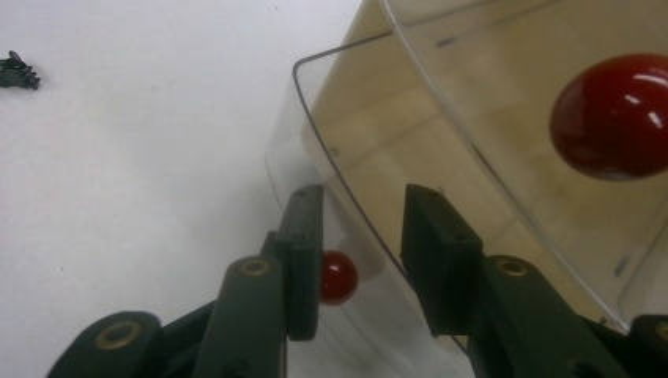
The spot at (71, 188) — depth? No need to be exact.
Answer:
14cm
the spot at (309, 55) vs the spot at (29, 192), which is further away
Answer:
The spot at (309, 55)
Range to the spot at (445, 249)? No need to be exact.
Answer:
7cm
